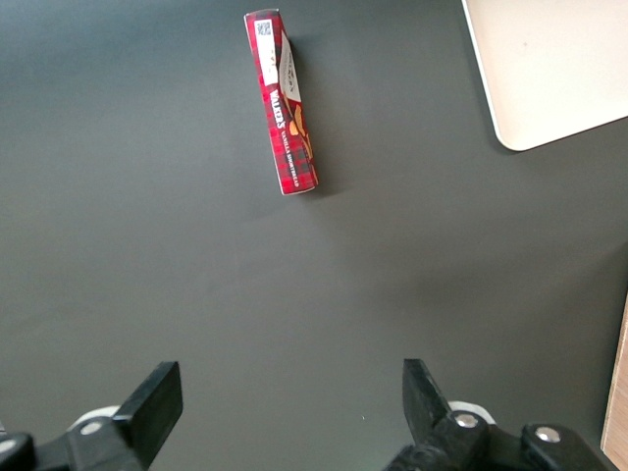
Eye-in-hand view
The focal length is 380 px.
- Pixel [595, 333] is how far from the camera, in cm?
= 57.1
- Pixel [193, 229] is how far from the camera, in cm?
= 58.4
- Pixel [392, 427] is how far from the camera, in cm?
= 62.0
